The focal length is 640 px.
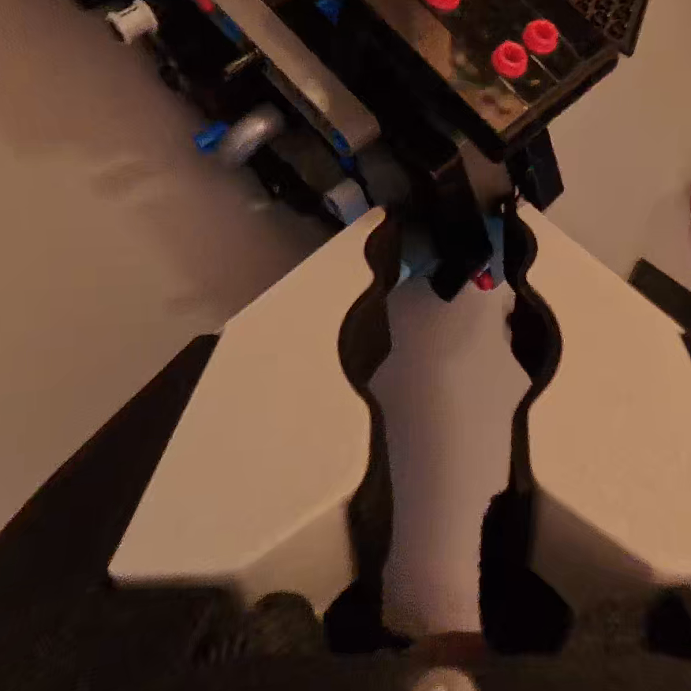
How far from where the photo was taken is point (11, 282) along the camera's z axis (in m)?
0.170

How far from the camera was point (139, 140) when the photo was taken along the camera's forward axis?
0.180 m

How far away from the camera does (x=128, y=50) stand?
0.183m

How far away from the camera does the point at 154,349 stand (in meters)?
0.172

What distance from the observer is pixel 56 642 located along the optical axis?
6.6cm

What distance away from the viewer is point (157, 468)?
8.0cm

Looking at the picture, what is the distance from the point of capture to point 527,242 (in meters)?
0.113

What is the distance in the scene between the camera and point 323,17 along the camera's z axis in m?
0.126

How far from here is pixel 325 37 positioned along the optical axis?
0.125 meters
